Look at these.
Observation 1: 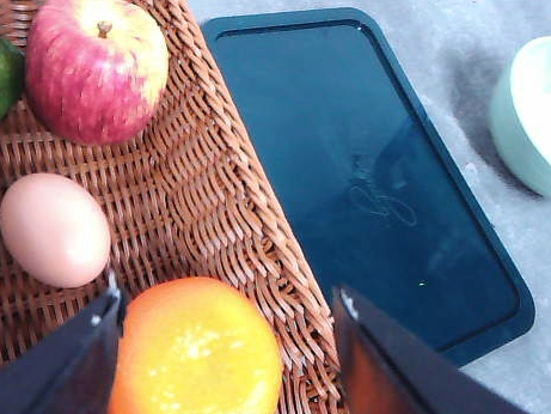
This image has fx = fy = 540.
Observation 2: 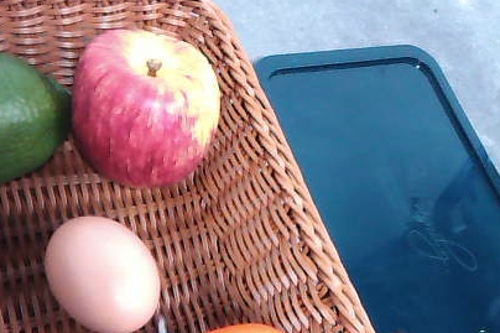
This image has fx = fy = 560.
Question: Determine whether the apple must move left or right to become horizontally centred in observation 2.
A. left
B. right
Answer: B. right

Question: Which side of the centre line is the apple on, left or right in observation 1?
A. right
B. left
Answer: B. left

